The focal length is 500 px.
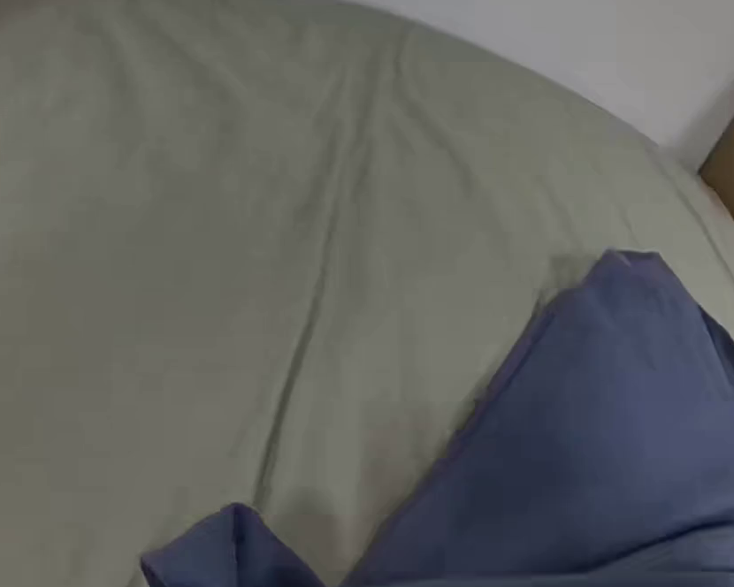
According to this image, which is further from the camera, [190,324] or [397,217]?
[397,217]

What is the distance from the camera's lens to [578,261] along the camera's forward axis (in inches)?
14.05

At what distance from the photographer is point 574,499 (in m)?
0.200

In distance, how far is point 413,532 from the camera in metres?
0.158

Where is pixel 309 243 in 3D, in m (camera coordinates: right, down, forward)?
(-0.027, -0.025, 0.247)

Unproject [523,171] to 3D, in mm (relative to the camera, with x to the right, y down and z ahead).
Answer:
(140, -110, 437)

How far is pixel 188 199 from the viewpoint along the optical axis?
241 mm

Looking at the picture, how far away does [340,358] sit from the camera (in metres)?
0.200

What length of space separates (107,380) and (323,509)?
3.39 inches

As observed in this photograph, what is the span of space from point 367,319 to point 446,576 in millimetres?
112

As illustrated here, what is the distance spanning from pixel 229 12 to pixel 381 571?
23.18 inches

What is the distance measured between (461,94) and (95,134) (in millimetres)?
405

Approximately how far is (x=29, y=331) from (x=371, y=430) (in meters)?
0.133

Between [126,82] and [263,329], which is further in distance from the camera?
[126,82]

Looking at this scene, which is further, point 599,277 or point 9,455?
point 599,277

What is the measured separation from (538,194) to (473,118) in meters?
0.122

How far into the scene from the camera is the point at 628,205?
0.520 meters

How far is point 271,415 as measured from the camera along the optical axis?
0.169 meters

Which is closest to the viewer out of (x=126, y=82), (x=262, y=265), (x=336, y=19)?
(x=262, y=265)

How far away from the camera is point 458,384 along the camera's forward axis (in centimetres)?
21.7

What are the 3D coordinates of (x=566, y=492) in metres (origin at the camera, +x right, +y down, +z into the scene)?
(0.091, 0.080, 0.200)

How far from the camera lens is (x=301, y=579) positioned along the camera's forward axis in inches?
4.98

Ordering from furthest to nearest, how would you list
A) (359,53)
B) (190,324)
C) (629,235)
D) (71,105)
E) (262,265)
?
(359,53)
(629,235)
(71,105)
(262,265)
(190,324)
